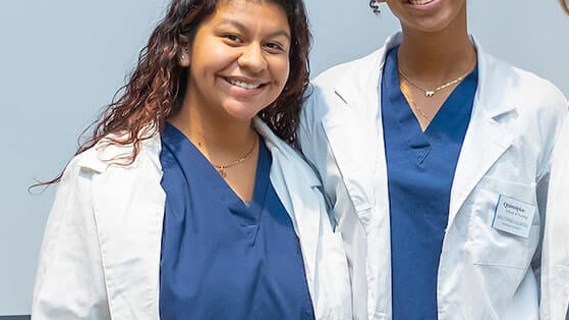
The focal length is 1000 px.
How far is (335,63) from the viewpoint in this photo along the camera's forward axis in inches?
95.2

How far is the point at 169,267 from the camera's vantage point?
1456 millimetres

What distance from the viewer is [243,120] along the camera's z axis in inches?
63.9

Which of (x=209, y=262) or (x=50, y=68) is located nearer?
(x=209, y=262)

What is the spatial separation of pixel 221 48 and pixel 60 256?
1.25 ft

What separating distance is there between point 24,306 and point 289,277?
42.2 inches

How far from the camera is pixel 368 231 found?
1.59 m

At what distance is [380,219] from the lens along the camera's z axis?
159cm

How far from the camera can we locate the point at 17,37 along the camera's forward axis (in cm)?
236

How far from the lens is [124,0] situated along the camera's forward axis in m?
2.38

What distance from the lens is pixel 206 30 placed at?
1550 mm

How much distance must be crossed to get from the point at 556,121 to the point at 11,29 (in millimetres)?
1287

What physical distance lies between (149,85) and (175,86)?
0.04m

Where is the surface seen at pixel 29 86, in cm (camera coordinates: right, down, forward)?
(-57, -17, 236)

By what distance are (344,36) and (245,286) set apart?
43.3 inches

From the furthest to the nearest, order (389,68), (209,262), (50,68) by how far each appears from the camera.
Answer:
(50,68) > (389,68) > (209,262)

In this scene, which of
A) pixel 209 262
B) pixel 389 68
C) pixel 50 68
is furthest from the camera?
pixel 50 68

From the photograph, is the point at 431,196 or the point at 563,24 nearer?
the point at 431,196

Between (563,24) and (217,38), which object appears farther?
(563,24)

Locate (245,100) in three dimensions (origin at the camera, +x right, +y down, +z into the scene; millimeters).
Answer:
(-57, -90, 1524)

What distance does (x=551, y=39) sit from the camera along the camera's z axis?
2.44 metres

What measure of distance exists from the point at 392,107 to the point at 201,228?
42 centimetres

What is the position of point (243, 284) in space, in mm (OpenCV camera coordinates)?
(-57, 179, 1447)
